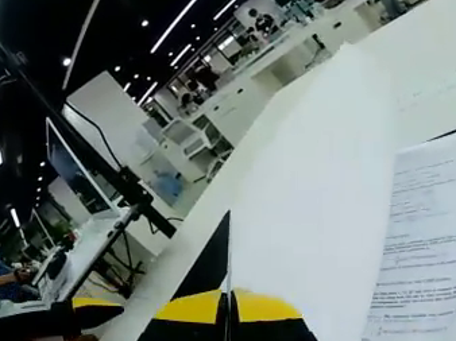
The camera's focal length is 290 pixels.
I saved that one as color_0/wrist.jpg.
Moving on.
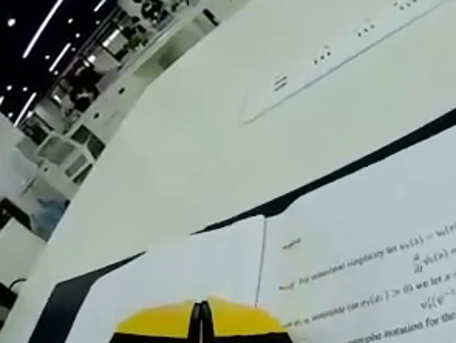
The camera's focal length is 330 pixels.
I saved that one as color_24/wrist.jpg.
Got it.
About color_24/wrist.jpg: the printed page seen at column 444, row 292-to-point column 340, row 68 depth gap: 15.3 cm
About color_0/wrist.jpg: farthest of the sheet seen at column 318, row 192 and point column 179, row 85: point column 179, row 85
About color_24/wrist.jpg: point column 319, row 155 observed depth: 18.7 cm
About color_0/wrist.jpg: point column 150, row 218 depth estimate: 71.3 cm
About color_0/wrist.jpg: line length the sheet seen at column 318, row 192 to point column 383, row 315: 21.3 cm
